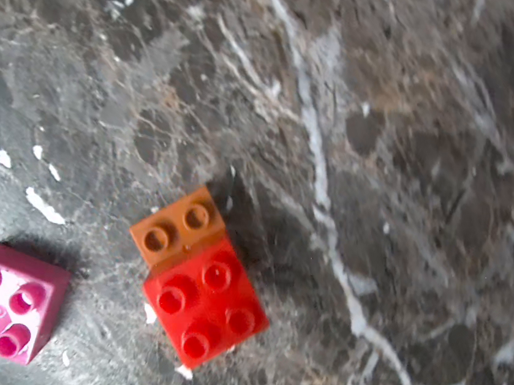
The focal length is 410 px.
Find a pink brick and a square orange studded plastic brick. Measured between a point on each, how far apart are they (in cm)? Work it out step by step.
Pink brick: at (10, 295), depth ≈ 15.0 cm
Square orange studded plastic brick: at (185, 226), depth ≈ 14.6 cm
Offset in the image plane ≈ 6.9 cm
Depth offset = 15.0 - 14.6 = 0.4 cm
Distance = √(offset in the image plane² + depth offset²) = √(6.9² + 0.4²) = 6.9 cm
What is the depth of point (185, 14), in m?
0.156
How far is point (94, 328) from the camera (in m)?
0.174
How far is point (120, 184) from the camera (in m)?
0.165
